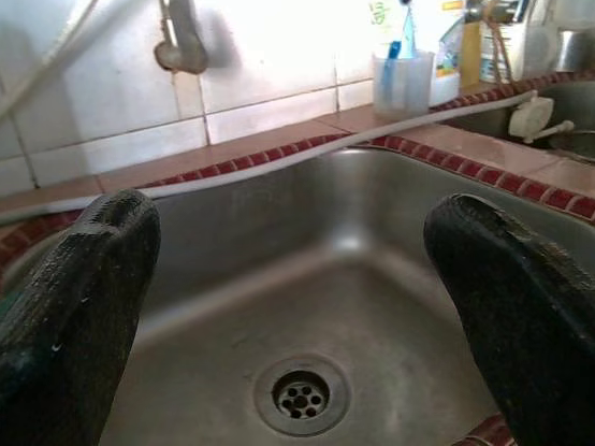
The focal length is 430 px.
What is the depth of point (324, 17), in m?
0.54
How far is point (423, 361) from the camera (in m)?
0.40
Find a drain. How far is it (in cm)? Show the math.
Position in the image: (301, 392)
Opposite edges: (258, 411), (345, 382)
Apparent span = √((345 − 258)² + (411 − 382)²) = 92 px
Physical span ≈ 8.1 cm
Depth = focal length × physical span ÷ apparent span = 430 × 8.1 ÷ 92 = 37.9 cm
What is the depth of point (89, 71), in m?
0.43
